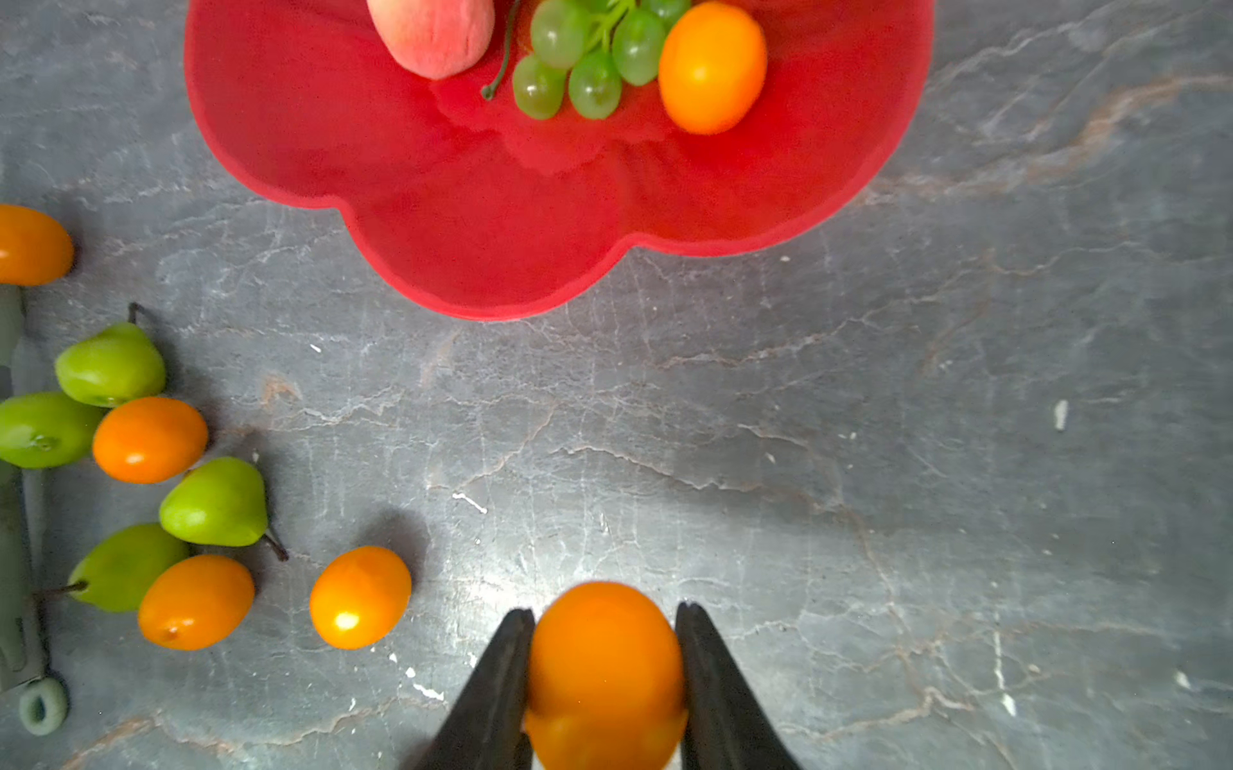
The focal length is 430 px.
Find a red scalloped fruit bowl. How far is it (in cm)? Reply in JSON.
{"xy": [501, 231], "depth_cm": 14.1}
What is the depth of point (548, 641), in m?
0.08
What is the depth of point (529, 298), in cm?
11.5
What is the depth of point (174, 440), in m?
0.17
